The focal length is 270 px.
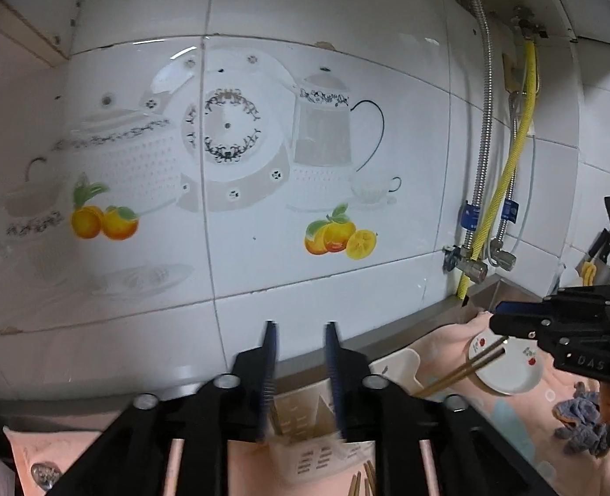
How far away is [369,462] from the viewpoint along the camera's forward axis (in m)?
0.272

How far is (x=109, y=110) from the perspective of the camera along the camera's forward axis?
0.154 metres

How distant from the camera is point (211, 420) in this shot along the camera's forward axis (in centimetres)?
5.7

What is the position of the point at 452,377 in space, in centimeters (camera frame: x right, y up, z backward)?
(16.4, -14.0, -24.1)

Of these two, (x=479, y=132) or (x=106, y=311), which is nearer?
(x=106, y=311)

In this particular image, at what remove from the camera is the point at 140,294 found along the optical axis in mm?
217

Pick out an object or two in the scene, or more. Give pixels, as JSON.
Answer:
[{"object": "grey rag", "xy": [579, 421]}]

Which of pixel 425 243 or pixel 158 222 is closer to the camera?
pixel 158 222

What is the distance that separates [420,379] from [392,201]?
326 millimetres

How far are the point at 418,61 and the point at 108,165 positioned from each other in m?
0.362

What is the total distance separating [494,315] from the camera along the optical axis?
0.166 meters

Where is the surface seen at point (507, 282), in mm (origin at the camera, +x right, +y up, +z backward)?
(501, -78, -527)

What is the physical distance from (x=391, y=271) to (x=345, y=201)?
0.135 m

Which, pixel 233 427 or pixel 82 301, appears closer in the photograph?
pixel 233 427

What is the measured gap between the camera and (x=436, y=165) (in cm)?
33.7

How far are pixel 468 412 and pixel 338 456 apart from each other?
0.823ft

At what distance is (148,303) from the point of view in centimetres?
22.4

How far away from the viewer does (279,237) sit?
10.48 inches
